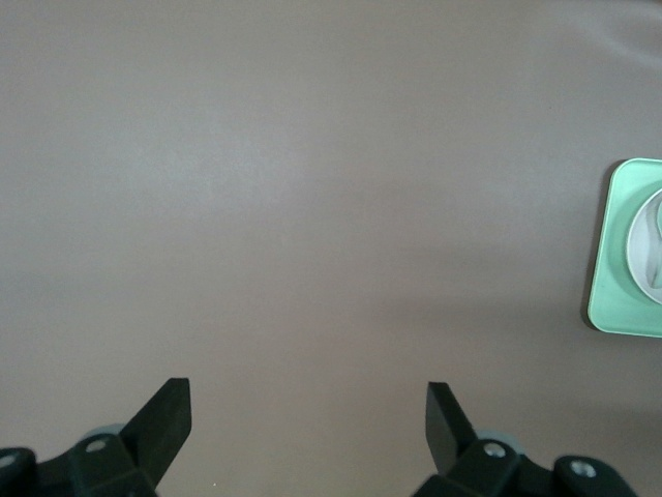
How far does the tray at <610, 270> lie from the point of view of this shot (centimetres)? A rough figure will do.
61 centimetres
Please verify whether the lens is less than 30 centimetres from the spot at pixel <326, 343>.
No
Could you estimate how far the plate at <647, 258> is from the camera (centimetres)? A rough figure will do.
60 centimetres
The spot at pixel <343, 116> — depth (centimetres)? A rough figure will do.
60 centimetres
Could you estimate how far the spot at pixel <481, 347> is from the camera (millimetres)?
632 millimetres
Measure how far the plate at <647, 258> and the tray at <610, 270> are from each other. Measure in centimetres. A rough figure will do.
5 centimetres
